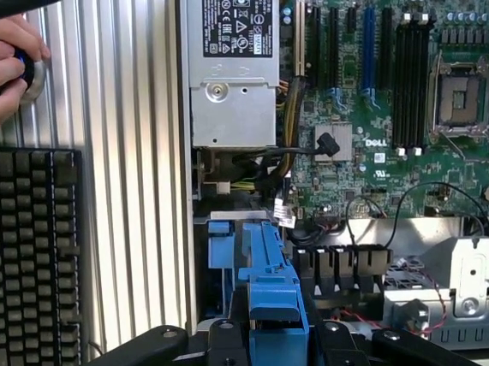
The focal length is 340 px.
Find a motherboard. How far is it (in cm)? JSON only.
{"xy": [414, 80], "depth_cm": 39.9}
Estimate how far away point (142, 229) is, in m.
0.431
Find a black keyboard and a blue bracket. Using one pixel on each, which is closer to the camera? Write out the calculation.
Black keyboard: pixel (26, 192), depth ≈ 38.8 cm
Blue bracket: pixel (278, 355), depth ≈ 11.2 cm
Depths: 11.2 < 38.8
Answer: blue bracket
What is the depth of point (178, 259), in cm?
43.7
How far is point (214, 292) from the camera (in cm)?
31.8
